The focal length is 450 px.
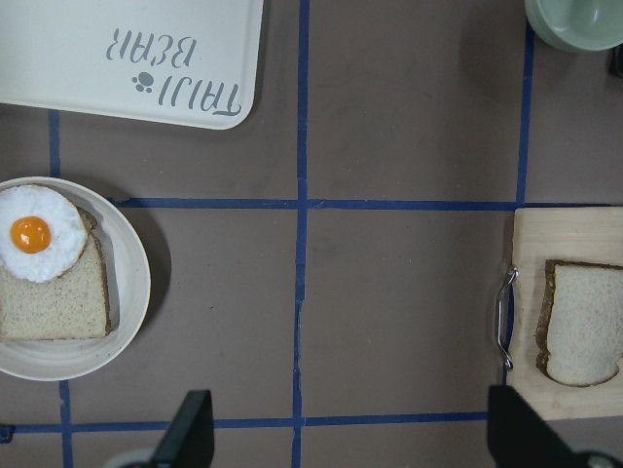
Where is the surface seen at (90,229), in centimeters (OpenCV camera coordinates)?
(-21.7, -0.4, 43.9)

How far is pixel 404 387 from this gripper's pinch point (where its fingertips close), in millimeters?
369

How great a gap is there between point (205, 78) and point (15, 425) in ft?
1.351

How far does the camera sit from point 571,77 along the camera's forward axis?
1.554 ft

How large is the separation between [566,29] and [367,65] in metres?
0.202

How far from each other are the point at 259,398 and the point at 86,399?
0.181 meters

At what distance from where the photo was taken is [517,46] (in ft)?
1.526

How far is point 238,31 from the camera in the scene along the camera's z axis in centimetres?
44.0

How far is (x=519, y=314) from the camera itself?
0.491 m

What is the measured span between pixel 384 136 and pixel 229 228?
0.611ft

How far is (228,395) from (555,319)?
1.170 feet

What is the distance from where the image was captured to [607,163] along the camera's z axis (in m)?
0.489

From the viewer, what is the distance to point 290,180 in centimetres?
46.4

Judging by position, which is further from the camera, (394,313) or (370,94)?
(394,313)

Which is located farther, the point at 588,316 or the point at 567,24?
the point at 588,316

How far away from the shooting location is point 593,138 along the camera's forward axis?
484 millimetres

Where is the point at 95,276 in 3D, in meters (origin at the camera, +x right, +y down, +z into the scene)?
(-0.212, 0.041, 0.441)

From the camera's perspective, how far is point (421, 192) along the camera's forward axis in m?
0.476

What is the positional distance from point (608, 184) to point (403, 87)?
25.2 cm

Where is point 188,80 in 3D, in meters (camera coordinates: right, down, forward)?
(-0.122, -0.150, 0.442)

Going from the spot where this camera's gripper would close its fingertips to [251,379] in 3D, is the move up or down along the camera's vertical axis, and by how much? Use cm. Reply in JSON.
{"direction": "down", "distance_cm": 9.8}

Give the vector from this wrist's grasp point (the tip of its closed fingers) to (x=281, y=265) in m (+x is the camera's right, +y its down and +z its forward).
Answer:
(-0.045, -0.025, 0.313)

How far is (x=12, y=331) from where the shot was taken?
442 mm

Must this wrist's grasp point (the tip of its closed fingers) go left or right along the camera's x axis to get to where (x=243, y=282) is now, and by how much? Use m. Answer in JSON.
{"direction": "left", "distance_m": 0.084}
